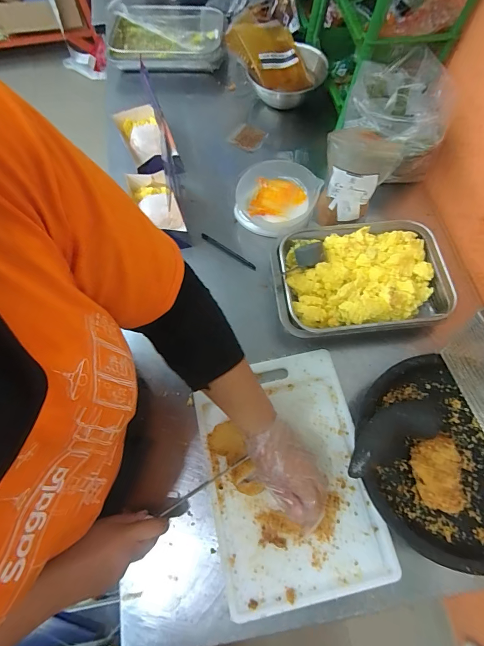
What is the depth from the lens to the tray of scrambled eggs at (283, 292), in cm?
63.2
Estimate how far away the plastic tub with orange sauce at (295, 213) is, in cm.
68.4
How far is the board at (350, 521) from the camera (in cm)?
53.0
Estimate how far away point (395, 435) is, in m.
0.469
